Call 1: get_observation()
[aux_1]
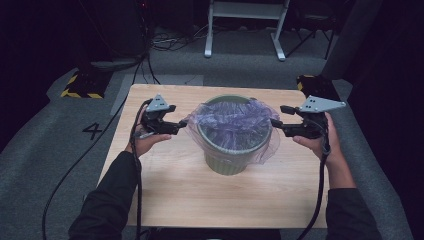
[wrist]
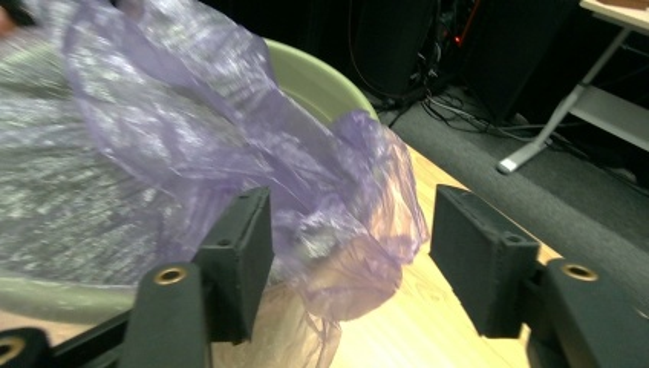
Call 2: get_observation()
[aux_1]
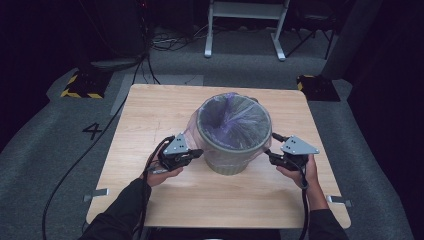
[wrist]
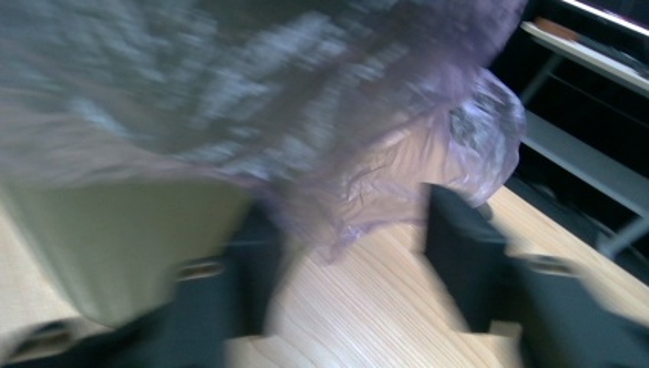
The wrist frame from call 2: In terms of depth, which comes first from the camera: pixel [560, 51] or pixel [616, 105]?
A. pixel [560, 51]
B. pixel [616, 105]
A
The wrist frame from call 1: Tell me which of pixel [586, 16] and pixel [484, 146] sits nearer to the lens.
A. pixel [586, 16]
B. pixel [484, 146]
A
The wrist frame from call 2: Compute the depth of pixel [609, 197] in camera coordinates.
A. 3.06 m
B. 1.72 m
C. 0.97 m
B
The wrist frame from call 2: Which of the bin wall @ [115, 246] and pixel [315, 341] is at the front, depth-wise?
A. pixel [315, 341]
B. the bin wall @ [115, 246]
B
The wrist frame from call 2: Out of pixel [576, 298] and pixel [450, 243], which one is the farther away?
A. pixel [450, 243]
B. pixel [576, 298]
A
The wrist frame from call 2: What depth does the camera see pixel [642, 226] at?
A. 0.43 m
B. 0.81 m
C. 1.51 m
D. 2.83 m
C
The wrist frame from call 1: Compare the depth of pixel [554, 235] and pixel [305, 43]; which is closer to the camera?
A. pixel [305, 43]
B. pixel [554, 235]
B
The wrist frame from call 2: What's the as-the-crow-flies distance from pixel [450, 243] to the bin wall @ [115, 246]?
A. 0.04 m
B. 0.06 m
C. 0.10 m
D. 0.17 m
C
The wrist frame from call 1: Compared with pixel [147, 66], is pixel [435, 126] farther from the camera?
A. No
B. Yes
B
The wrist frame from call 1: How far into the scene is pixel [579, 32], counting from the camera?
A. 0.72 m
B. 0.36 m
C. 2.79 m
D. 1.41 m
D
